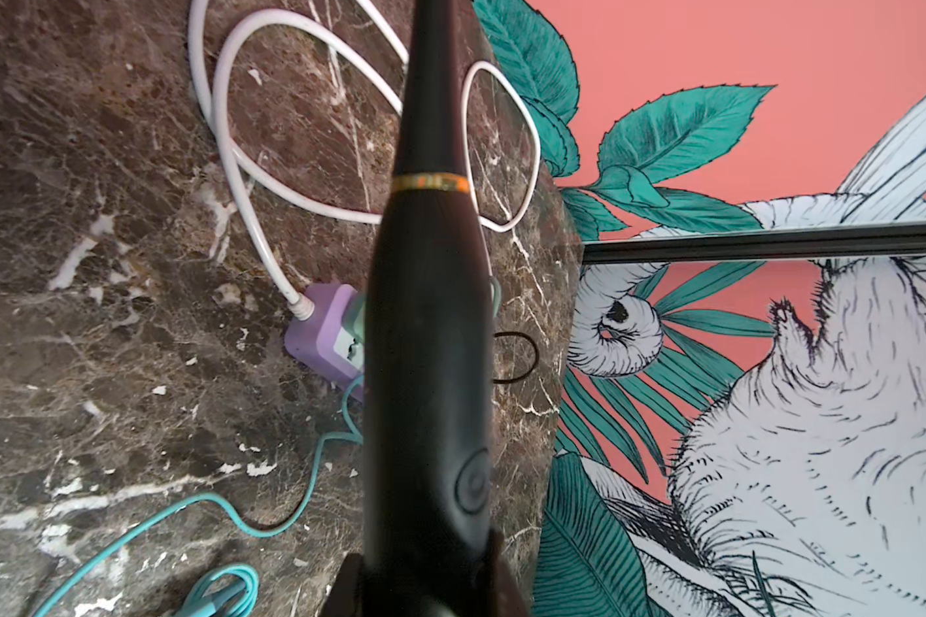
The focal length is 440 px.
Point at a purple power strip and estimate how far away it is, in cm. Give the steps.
Pixel: (320, 342)
Endpoints: (285, 335), (350, 335)
Size in the image = 350 - 285 = 65 px
Actual size ≈ 4.1 cm
Depth = focal length * actual size / size in the image = 440 * 4.1 / 65 = 27.8 cm
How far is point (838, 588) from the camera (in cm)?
55.8
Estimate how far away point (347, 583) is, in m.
0.083
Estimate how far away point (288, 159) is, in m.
0.281
